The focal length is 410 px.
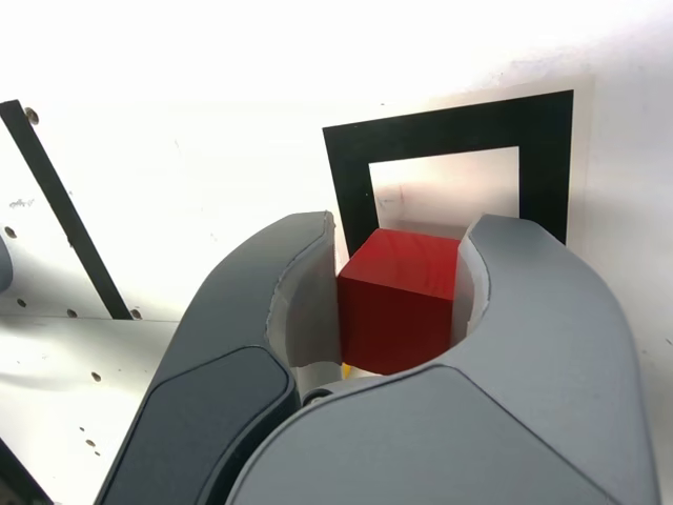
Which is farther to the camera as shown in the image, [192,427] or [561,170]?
[561,170]

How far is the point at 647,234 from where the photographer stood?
16.2cm

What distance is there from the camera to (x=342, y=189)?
0.192 m

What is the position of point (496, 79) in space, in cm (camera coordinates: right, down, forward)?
(6.1, -6.5, 15.2)

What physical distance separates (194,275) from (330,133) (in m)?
0.126

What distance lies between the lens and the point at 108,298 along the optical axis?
11.20 inches

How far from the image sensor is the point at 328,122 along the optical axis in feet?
0.586

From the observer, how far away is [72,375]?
352mm

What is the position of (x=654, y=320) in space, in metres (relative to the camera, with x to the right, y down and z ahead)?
(0.140, 0.029, 0.177)

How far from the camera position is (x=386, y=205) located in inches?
7.45

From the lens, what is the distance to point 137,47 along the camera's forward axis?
7.40 inches

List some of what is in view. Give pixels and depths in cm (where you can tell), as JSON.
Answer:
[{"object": "strip", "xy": [64, 205], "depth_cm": 25.3}, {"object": "red cube", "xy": [396, 298]}]

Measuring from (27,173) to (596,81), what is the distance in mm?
299

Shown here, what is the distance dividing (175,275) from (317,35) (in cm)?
16.3

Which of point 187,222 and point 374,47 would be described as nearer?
point 374,47

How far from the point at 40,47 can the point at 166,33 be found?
0.076 m

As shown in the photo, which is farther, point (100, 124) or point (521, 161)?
point (100, 124)

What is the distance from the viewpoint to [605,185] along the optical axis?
0.158 meters
